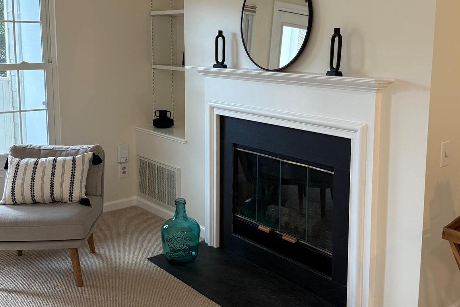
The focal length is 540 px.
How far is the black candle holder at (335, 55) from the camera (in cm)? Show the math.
Opposite edges: (334, 27), (334, 76)
Real span ≈ 24.1 cm
Span in pixels = 76 - 27 = 49 px
Distance = focal length × real span / span in pixels = 540 × 24.1 / 49 = 265.6 cm
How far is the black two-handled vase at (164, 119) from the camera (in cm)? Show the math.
Opposite edges: (152, 121), (173, 121)
Real span ≈ 17.5 cm
Span in pixels = 173 - 152 = 21 px
Distance = focal length × real span / span in pixels = 540 × 17.5 / 21 = 450.0 cm
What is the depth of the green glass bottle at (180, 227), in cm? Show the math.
Opposite edges: (180, 198), (180, 263)
Real span ≈ 40.8 cm
Span in pixels = 263 - 198 = 65 px
Distance = focal length × real span / span in pixels = 540 × 40.8 / 65 = 339.0 cm
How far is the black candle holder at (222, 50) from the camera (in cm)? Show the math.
Opposite edges: (220, 30), (219, 68)
Real span ≈ 24.1 cm
Span in pixels = √((220 - 219)² + (68 - 30)²) = 38 px
Distance = focal length × real span / span in pixels = 540 × 24.1 / 38 = 342.5 cm
